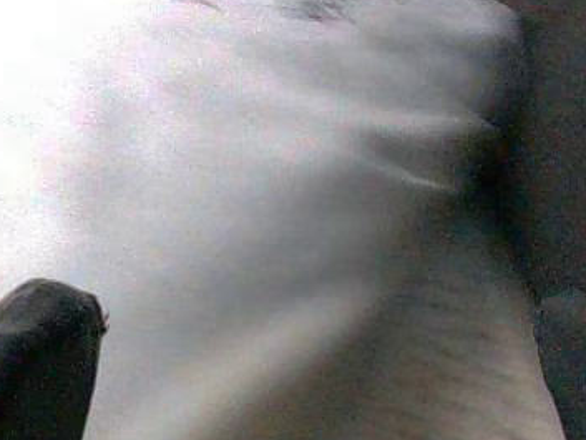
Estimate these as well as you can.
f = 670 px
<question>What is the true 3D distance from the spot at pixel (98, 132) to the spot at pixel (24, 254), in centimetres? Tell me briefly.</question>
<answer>Approximately 5.6 centimetres.</answer>
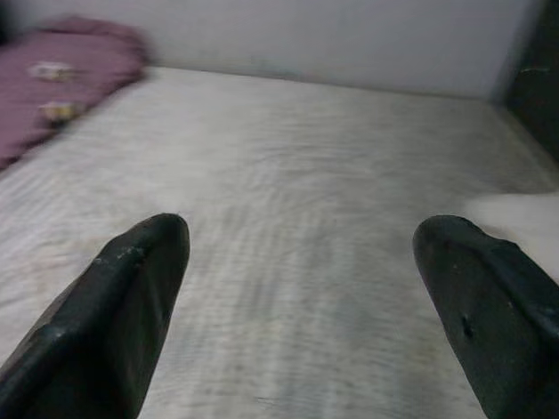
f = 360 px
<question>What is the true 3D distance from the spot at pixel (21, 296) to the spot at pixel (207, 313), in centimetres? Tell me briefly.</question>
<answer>Approximately 26.7 centimetres.</answer>
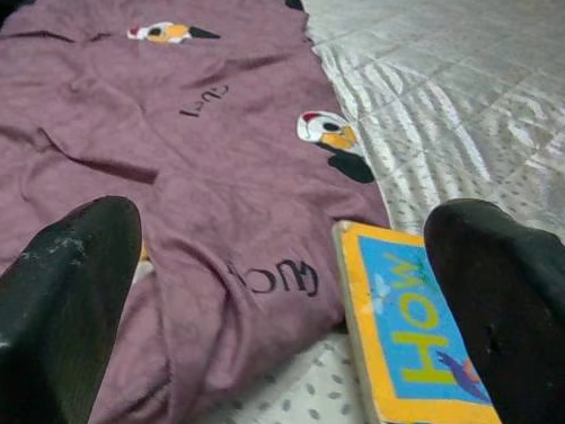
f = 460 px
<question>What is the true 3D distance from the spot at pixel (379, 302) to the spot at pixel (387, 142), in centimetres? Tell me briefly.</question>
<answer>Approximately 27.2 centimetres.</answer>
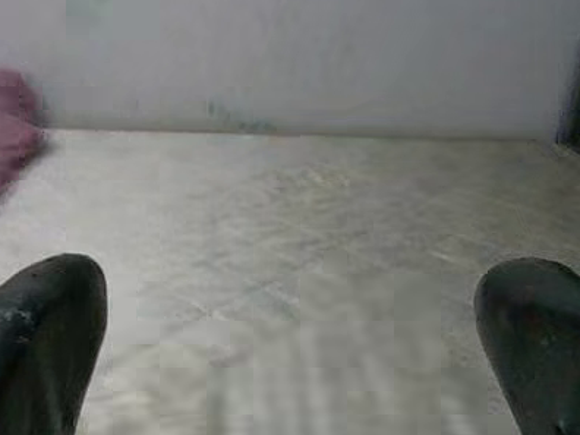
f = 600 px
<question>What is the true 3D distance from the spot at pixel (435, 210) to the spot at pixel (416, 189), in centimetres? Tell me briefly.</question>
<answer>Approximately 8.9 centimetres.</answer>
